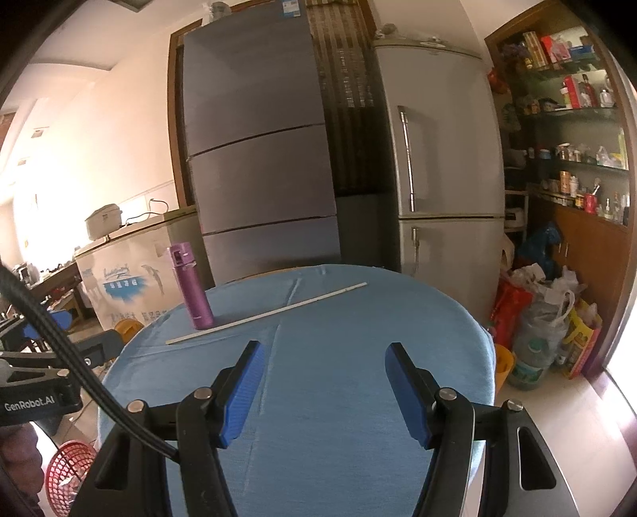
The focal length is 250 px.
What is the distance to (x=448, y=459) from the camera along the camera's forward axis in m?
0.047

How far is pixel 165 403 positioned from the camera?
0.344m

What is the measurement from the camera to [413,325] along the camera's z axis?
0.496 meters

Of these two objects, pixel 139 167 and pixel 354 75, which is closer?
pixel 354 75

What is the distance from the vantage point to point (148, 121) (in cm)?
131.6

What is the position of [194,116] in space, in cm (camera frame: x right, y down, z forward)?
(-50.1, -64.4, 71.5)

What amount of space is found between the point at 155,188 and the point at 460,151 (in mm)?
2030

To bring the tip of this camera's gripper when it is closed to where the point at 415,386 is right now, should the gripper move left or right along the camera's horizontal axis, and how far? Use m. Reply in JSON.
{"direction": "right", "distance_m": 0.034}

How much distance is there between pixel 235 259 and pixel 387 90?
0.896 metres

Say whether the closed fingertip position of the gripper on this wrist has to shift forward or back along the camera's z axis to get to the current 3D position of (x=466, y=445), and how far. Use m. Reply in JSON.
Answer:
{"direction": "back", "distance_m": 0.080}

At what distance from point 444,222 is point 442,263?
0.165 metres

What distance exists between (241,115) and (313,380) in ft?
2.895

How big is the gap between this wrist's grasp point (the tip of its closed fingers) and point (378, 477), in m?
0.230

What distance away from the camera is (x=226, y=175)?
81.9 cm

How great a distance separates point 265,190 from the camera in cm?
83.6

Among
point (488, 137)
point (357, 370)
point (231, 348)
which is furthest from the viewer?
point (488, 137)

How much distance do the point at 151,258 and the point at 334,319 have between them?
105.4cm

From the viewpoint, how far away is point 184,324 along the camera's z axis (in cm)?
60.5

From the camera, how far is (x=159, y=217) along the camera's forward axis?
0.962 metres

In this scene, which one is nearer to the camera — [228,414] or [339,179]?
[228,414]

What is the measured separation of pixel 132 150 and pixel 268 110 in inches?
65.88

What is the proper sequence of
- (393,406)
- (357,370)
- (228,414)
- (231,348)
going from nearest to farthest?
(228,414) → (393,406) → (357,370) → (231,348)

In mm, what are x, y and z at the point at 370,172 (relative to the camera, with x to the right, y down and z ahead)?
(314, -689, 1450)

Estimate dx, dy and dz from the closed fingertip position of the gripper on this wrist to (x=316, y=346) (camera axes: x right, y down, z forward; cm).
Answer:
(-1.2, 9.8, 35.1)

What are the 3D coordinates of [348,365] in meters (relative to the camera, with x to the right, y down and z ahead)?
(0.049, 0.154, 0.417)

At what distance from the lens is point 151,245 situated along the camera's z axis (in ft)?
3.350

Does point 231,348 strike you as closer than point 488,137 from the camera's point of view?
Yes
